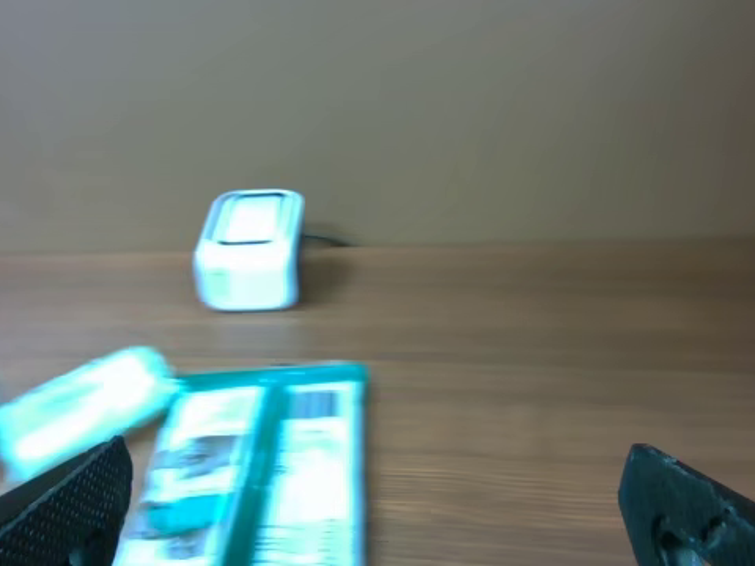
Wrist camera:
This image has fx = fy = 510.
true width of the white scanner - 10 cm
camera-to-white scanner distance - 51 cm
